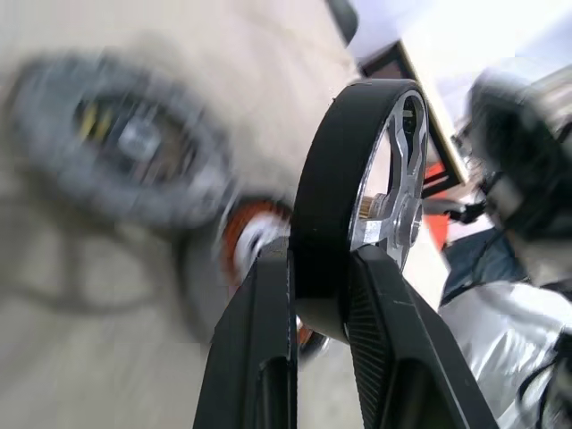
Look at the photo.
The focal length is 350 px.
- What's the depth to the surface at column 118, row 416?
- 10.6 cm
- quick q: the surface at column 255, row 98 under 20 cm from the cam?
- No
- How much is the distance from the surface at column 126, row 266 to the surface at column 398, row 296?
- 9.7 cm
